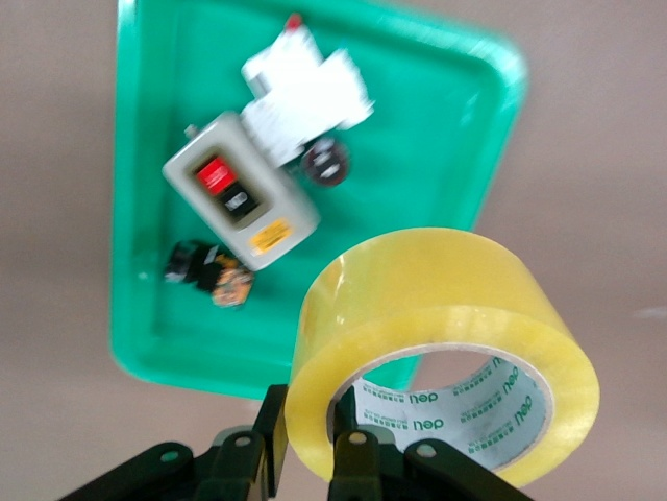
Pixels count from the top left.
camera range gap the grey switch box at 240,198 over the tape at 437,303: 165 millimeters
the green tray at 157,105 or pixel 344,469 in front: Pixel 344,469
more distant of pixel 214,430 / pixel 473,192: Pixel 214,430
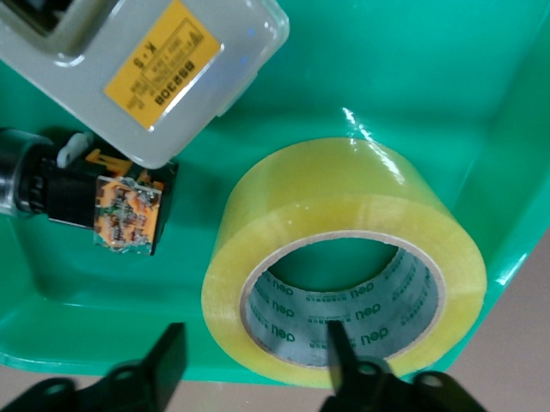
camera range gap the green tray at 412,69 over pixel 320,191: 22 millimeters
pixel 353,317 or the tape at 345,184 in front: The tape at 345,184
more distant of pixel 99,92 / pixel 20,281: Pixel 20,281
